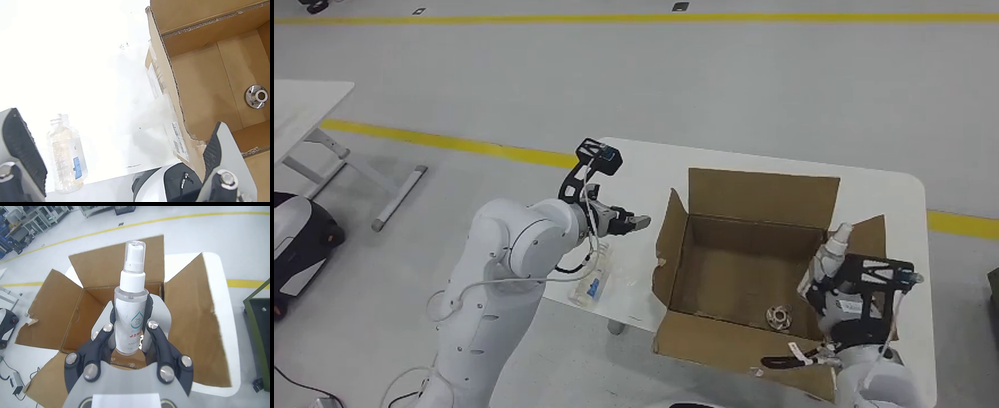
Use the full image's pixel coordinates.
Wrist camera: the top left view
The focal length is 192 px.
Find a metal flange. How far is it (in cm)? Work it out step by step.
Pixel: (257, 96)
Edges: (250, 107), (261, 86)
Span in the image = √((261 − 250)² + (107 − 86)²) = 24 px
Actual span ≈ 5.7 cm
Depth = focal length × actual span / span in the image = 192 × 5.7 / 24 = 45.6 cm
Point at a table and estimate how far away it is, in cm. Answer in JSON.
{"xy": [51, 22], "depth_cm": 48.2}
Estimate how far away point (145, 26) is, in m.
0.474
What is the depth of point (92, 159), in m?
0.479
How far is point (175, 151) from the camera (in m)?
0.419
